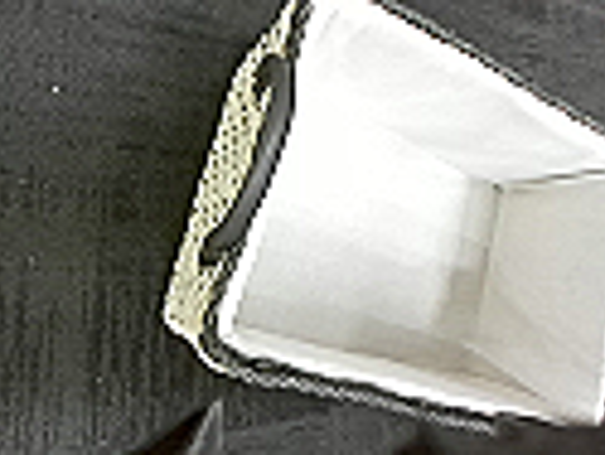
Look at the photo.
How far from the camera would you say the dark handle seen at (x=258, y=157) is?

about 23.4 cm

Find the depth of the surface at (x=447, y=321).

about 53.4 cm

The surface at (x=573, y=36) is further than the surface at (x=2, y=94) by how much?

about 33.1 cm

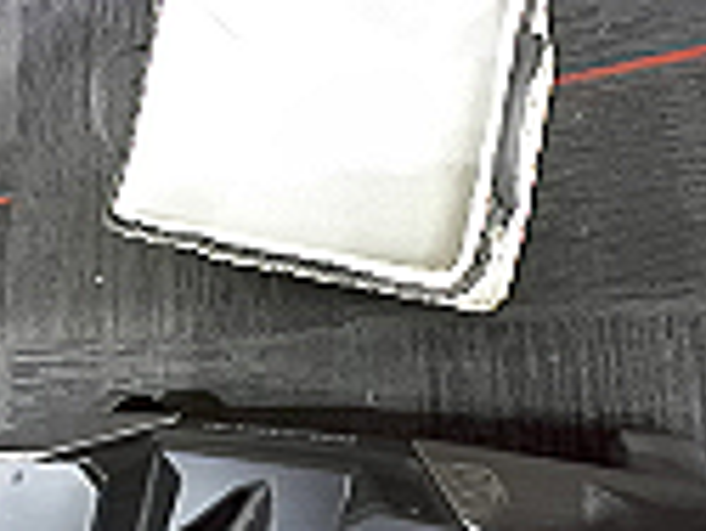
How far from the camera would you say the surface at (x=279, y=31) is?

about 56.7 cm

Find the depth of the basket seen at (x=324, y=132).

about 59.7 cm

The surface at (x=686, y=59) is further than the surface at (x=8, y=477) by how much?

about 8.1 cm

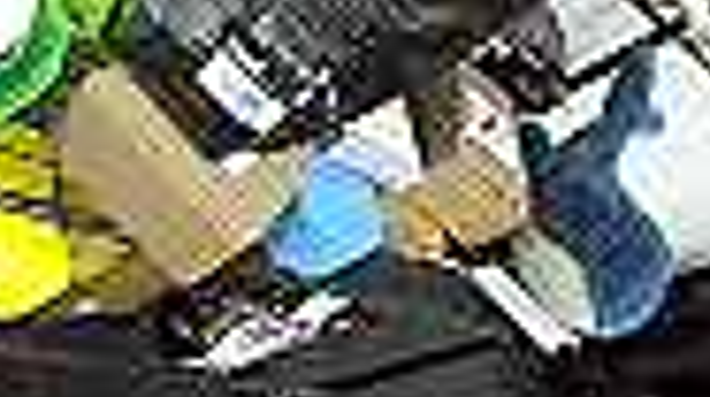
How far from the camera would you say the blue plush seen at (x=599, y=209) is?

about 75.1 cm

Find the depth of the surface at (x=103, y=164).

about 51.1 cm

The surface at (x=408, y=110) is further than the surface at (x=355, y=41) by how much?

about 35.3 cm

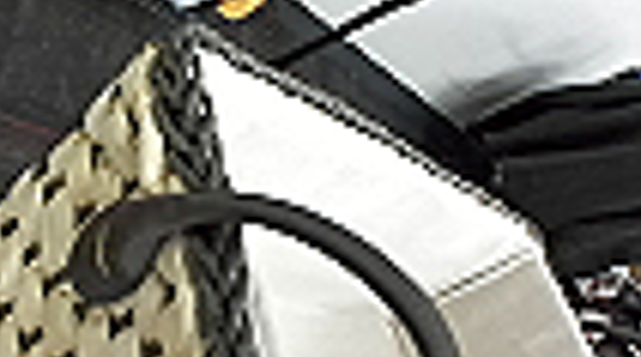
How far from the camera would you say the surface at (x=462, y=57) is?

about 182.6 cm

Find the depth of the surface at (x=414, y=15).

about 165.8 cm

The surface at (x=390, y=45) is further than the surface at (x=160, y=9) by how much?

about 76.0 cm

